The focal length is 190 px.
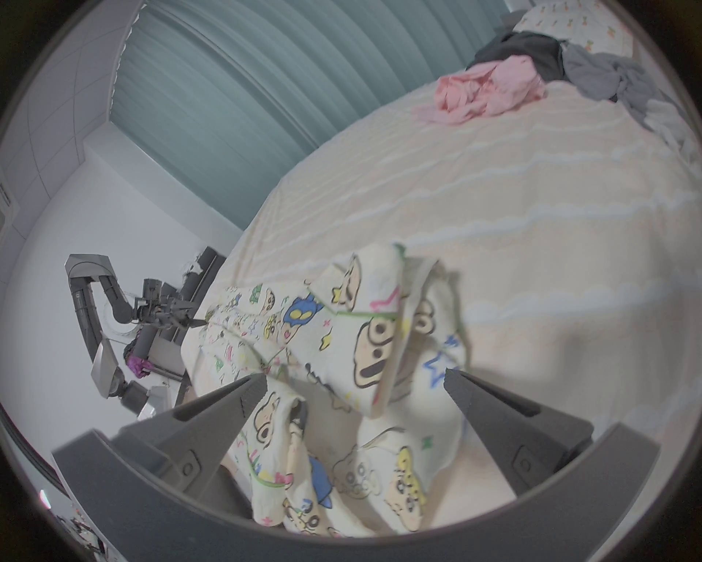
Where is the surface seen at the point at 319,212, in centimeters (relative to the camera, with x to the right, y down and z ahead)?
(-6.6, -14.8, 39.1)

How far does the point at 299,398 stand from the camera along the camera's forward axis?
108mm

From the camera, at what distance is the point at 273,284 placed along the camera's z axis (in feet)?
1.051

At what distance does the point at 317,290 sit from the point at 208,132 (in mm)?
2106

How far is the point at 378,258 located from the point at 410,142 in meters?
0.357

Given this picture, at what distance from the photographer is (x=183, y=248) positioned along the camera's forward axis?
1.804 metres

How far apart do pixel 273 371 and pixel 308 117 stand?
1616 mm

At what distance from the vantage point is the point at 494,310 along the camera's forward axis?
0.107m

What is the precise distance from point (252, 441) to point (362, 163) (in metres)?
0.520

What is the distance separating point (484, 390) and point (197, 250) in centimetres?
272.1

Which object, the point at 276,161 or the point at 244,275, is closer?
the point at 244,275

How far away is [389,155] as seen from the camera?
0.340 metres

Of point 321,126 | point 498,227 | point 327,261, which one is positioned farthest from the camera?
point 321,126

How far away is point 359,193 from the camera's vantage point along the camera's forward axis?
31.9 cm

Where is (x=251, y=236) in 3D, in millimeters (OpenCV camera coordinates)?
(-439, -199, 767)

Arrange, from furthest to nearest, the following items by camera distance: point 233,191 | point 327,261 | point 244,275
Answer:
1. point 233,191
2. point 244,275
3. point 327,261

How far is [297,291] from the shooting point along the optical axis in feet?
0.877

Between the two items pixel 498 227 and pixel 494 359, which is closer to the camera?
pixel 494 359

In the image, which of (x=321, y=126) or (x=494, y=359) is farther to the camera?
(x=321, y=126)

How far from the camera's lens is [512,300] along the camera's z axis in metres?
0.101

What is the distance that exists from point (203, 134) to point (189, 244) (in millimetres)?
1269

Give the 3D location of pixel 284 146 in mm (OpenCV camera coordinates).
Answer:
(-553, -1124, 1331)

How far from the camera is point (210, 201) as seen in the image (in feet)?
6.315
